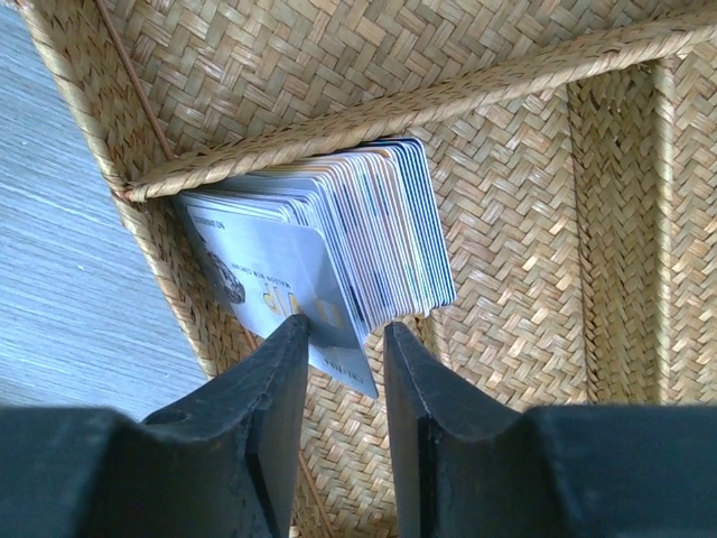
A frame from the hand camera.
What's the camera depth reading for pixel (269, 374)?
A) 4 inches
B) 16 inches
C) 8 inches
A) 4 inches
Which sits in front relative to the camera, pixel (398, 194) or pixel (606, 281)?
A) pixel (606, 281)
B) pixel (398, 194)
B) pixel (398, 194)
Can you tell how far pixel (542, 105) is from the camera?
A) 8 inches
B) 16 inches
C) 4 inches
D) 2 inches
A) 8 inches
Depth of pixel (304, 116) from the viewer?
A) 8 inches
B) 4 inches
A) 8 inches
Report the depth value at pixel (234, 351).
A) 4 inches
B) 7 inches
C) 2 inches
B) 7 inches
For this image, determine the depth of pixel (635, 400).
A) 2 inches
B) 9 inches
C) 5 inches
B) 9 inches
How far is pixel (606, 281) from pixel (542, 105)?
A) 4 inches
B) 7 inches
C) 5 inches
A) 4 inches
